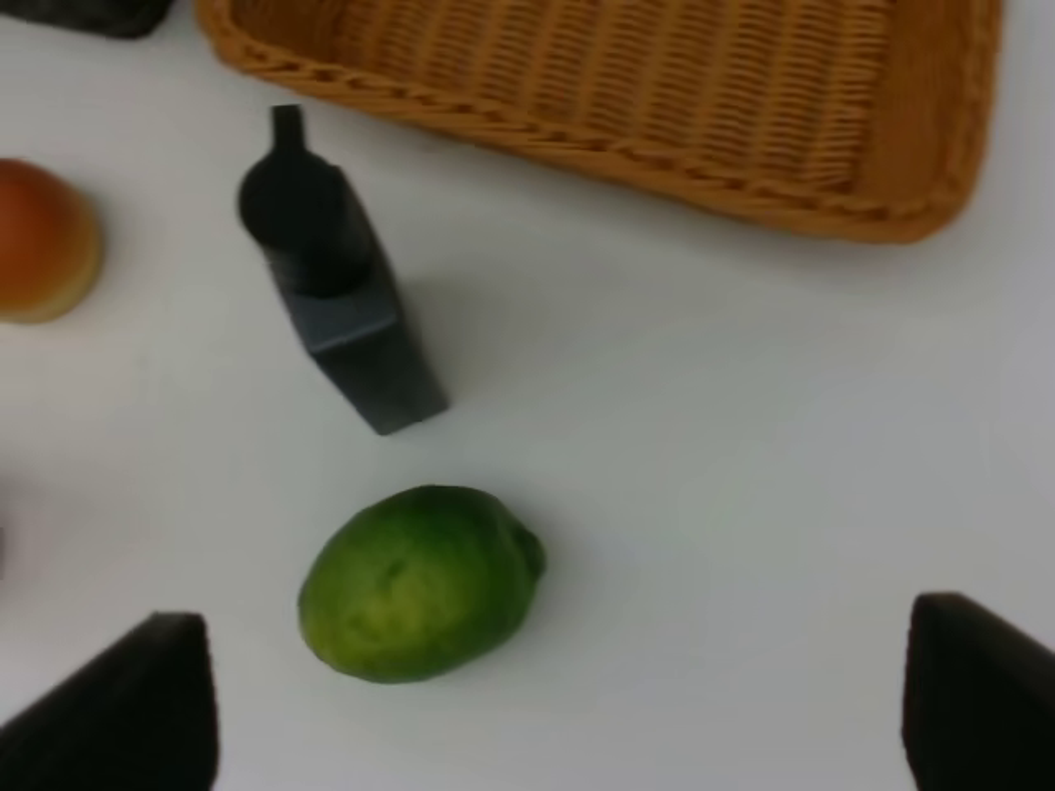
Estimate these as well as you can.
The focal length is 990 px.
Query: Give me the range from the camera to the dark grey pump bottle.
Result: 28.7 centimetres
Query: Quick check: width of the green fruit?
Result: 8.5 centimetres
Query: Estimate the camera's range to the green fruit.
Result: 32.3 centimetres
